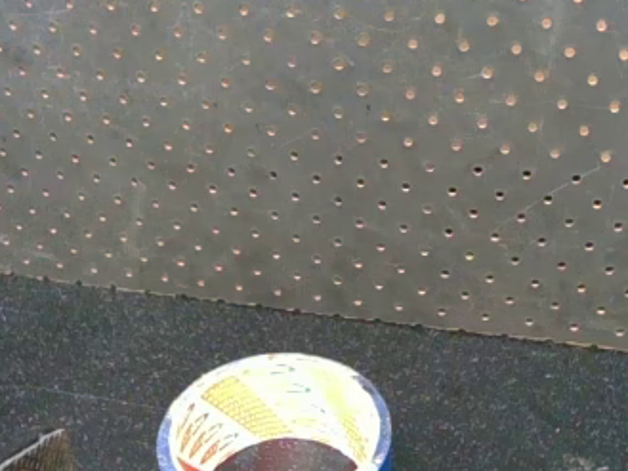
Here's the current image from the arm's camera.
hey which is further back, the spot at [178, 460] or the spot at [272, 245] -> the spot at [272, 245]
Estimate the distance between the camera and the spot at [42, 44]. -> roughly 0.378 m
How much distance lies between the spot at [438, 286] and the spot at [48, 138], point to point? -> roughly 0.257 m
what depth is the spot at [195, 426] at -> roughly 0.271 m
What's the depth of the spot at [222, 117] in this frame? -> roughly 0.365 m
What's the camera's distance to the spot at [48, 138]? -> roughly 0.404 m
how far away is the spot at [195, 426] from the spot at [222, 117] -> roughly 0.176 m
